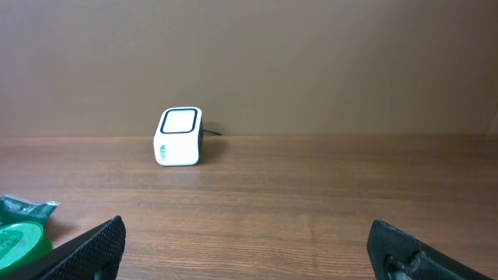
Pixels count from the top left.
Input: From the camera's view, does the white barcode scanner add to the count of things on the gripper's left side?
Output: Yes.
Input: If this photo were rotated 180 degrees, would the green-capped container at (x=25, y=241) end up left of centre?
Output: No.
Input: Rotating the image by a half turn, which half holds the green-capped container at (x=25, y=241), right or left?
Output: Right.
